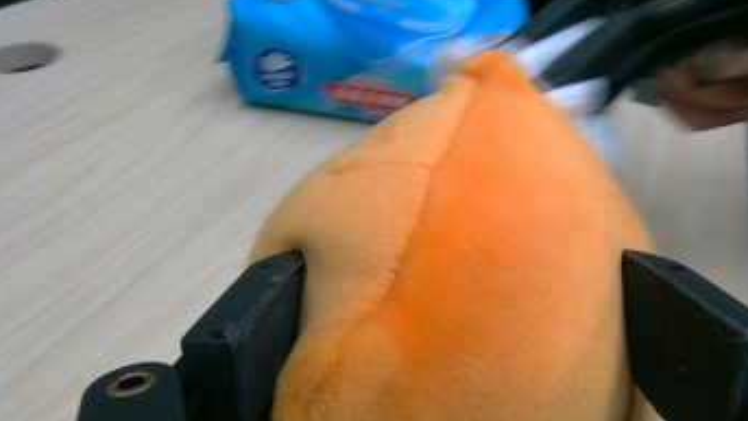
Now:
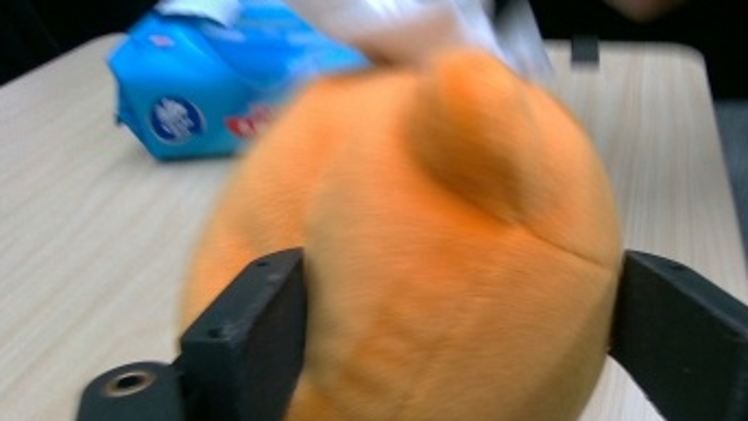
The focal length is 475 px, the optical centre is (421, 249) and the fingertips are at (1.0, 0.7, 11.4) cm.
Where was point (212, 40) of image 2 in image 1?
[330, 4]
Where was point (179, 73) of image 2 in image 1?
[293, 28]
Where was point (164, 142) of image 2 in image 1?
[258, 88]
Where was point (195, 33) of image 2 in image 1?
out of view
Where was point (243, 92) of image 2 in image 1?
[349, 62]
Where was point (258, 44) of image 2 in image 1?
[373, 19]
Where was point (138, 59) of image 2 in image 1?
[256, 6]
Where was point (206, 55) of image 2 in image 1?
[321, 17]
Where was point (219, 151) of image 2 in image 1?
[307, 109]
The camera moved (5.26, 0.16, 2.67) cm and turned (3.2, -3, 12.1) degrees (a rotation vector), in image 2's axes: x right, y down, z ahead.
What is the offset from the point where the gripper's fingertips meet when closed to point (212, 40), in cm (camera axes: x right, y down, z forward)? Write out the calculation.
In image 1: (330, 4)
Lens distortion: small
Without the rotation = (330, 4) rotated by (-3.2, 3, -12.1) degrees = (313, 60)
Shift in x = 313 − 212 = 101 px
Pixels from centre = 313 − 421 = -108 px
Depth = (focal length × move right − pixels from centre × move ahead) / shift = (475 × 5.26 − (-108) × 2.67) / 101 = (2498.5 − (-288.36)) / 101 = 2786.86 / 101 = 27.6 cm
Right of the camera = (x − centre x) × depth / focal length = (212 − 421) × 27.6 / 475 = -12.1 cm
Down from the camera = (y − centre y) × depth / focal length = (40 − 249) × 27.6 / 475 = -12.1 cm
Offset = (right, down, depth) − fingertips = (-12.1, -12.1, 27.6) − (1.0, 0.7, 11.4) = (-13.1, -12.8, 16.2) cm
If I closed now, would that point be between the fingertips? no
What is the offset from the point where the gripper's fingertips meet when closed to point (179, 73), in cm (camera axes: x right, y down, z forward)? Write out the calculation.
In image 1: (293, 28)
Lens distortion: small
Without the rotation = (293, 28) rotated by (-3.2, 3, -12.1) degrees = (283, 90)
Shift in x = 283 − 179 = 104 px
Pixels from centre = 283 − 421 = -138 px
Depth = (focal length × move right − pixels from centre × move ahead) / shift = (475 × 5.26 − (-138) × 2.67) / 104 = (2498.5 − (-368.46)) / 104 = 2866.96 / 104 = 27.6 cm
Right of the camera = (x − centre x) × depth / focal length = (179 − 421) × 27.6 / 475 = -14.1 cm
Down from the camera = (y − centre y) × depth / focal length = (73 − 249) × 27.6 / 475 = -10.2 cm
Offset = (right, down, depth) − fingertips = (-14.1, -10.2, 27.6) − (1.0, 0.7, 11.4) = (-15.1, -10.9, 16.2) cm
If I closed now, would that point be between the fingertips? no
